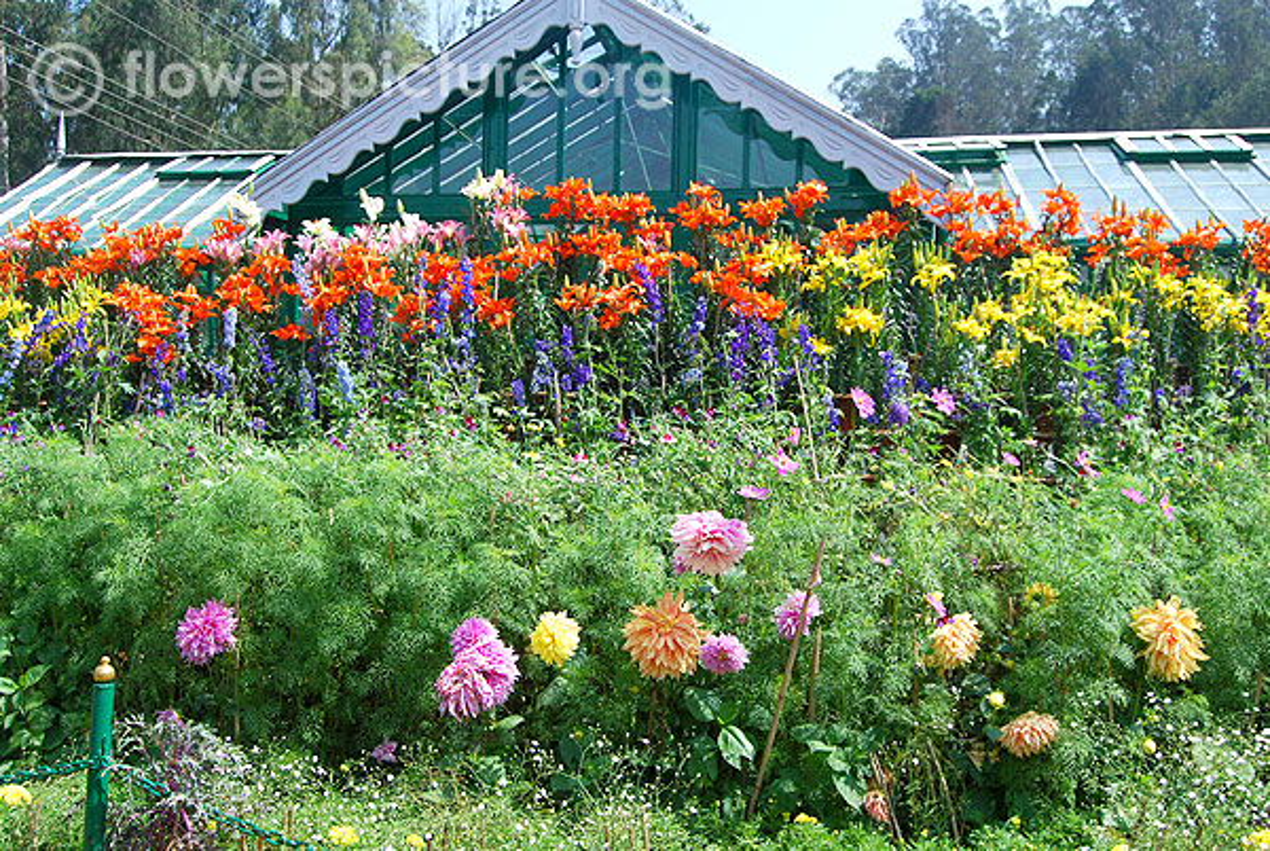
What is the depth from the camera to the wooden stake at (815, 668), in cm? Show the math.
Opposite edges: (817, 628), (810, 722)
Physical span parallel to the image plane ≈ 27.7 cm
Apparent span = sqrt((817 - 810)^2 + (722 - 628)^2) = 94 px
Focal length ≈ 1160 px
Distance from the camera = focal length * physical span / apparent span = 1160 * 27.7 / 94 = 341.8 cm
